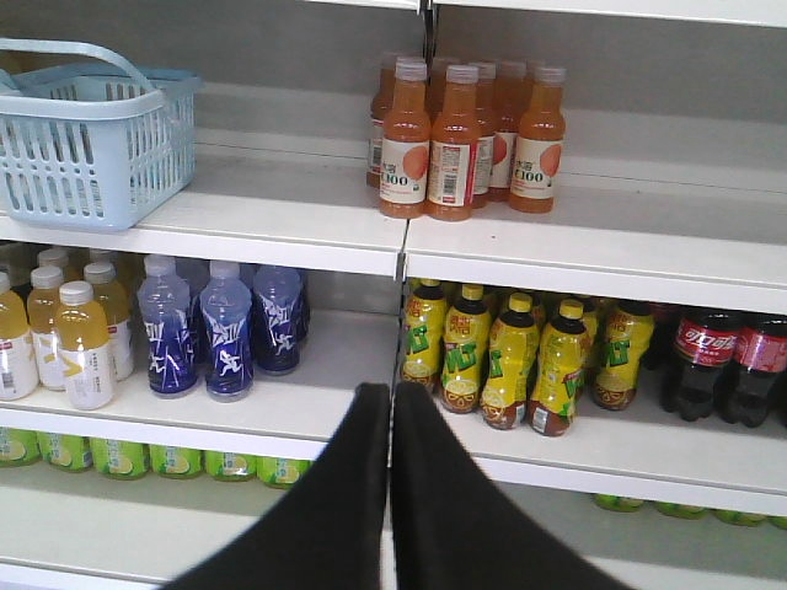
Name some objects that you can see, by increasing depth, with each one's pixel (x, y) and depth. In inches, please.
- light blue basket: [86, 146], 26.2 in
- orange juice bottle: [406, 128], 30.3 in
- orange juice bottle: [456, 130], 30.4 in
- orange juice bottle: [486, 114], 31.7 in
- yellow bottle: [81, 327], 32.3 in
- orange juice bottle: [542, 127], 32.5 in
- orange juice bottle: [509, 86], 33.5 in
- blue bottle: [164, 296], 33.5 in
- blue bottle: [225, 301], 33.6 in
- yellow bottle: [108, 291], 34.2 in
- dark cola bottle: [705, 339], 34.4 in
- dark cola bottle: [747, 389], 35.3 in
- blue bottle: [277, 290], 36.3 in
- green can: [114, 459], 41.8 in
- green can: [65, 452], 42.1 in
- green can: [276, 472], 42.3 in
- green can: [166, 461], 42.4 in
- green can: [223, 466], 42.6 in

